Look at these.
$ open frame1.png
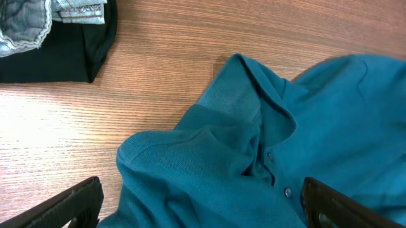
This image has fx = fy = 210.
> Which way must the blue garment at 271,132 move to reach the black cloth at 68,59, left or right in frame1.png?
left
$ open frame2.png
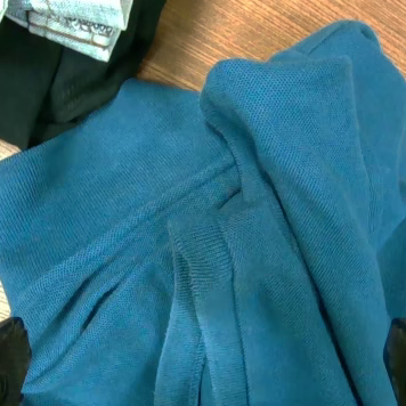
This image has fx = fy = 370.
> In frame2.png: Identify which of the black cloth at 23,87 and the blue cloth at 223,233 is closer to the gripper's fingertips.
the blue cloth
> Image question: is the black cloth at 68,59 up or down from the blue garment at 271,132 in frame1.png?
up
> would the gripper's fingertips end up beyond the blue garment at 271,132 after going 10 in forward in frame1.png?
yes
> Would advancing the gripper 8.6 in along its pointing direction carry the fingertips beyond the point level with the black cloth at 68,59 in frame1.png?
yes
